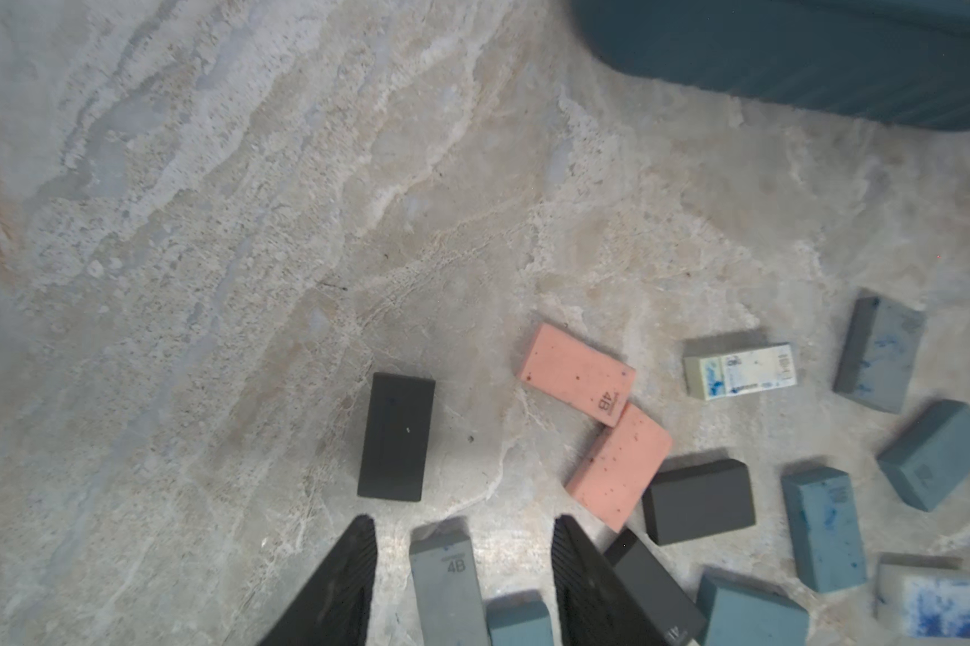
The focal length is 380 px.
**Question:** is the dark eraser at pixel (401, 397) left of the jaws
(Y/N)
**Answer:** Y.

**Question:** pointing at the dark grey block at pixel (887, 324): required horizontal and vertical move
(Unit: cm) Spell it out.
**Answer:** Right nineteen centimetres, then up one centimetre.

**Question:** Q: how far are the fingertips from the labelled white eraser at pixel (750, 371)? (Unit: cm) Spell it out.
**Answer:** Fourteen centimetres.

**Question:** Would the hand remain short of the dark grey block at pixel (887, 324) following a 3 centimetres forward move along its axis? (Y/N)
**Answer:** Y.

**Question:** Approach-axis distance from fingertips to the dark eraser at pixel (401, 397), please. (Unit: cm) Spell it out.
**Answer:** Five centimetres.

